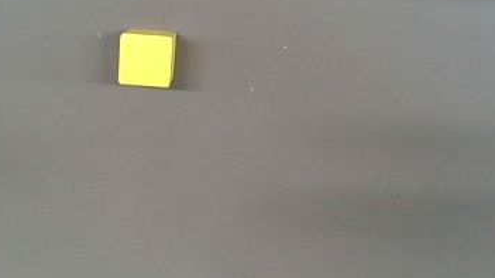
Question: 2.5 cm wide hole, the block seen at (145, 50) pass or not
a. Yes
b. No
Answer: b

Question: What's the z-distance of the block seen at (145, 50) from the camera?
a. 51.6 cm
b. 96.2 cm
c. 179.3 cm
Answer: a

